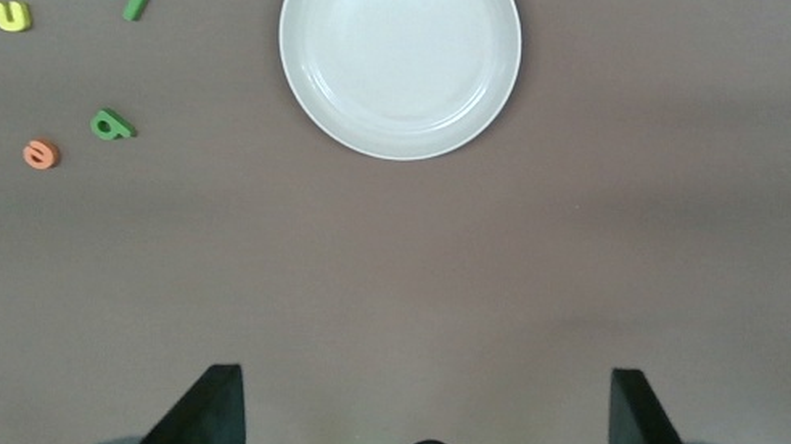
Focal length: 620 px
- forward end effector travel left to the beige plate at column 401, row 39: 38.4 centimetres
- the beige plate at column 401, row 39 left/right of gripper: Left
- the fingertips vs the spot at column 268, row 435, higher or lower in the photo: Higher
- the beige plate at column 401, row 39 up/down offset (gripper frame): 11.5 centimetres up
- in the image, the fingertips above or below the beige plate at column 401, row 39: Below
